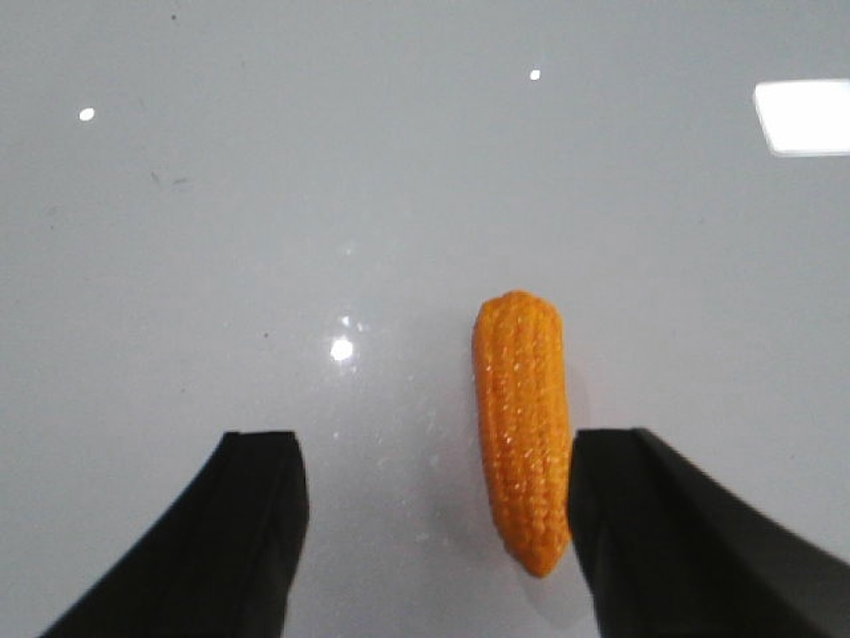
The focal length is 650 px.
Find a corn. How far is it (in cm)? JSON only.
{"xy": [518, 348], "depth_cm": 31.3}
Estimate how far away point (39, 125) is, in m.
0.52
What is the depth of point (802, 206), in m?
0.40
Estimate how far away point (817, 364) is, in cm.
33.8
